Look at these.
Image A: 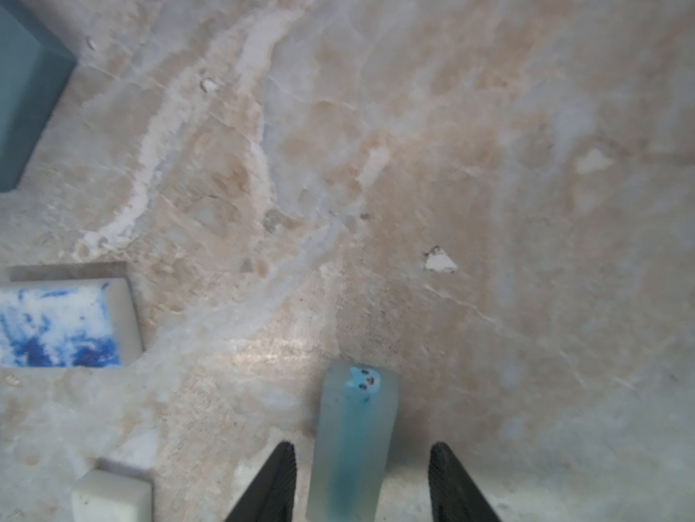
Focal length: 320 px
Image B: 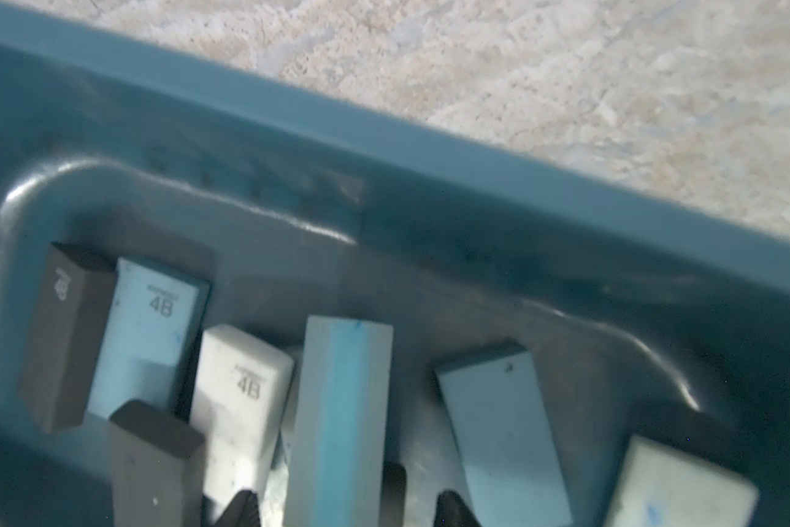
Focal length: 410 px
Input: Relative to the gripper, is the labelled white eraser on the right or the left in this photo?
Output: right
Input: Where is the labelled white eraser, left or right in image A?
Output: left
